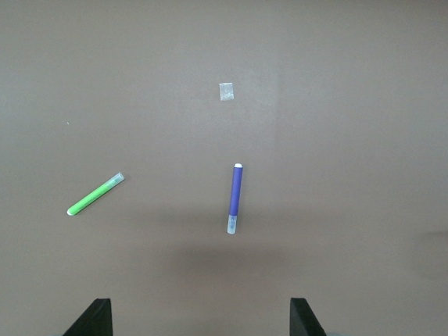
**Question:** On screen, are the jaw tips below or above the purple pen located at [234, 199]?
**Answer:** below

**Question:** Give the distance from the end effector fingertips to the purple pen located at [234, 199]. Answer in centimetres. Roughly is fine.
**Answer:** 40

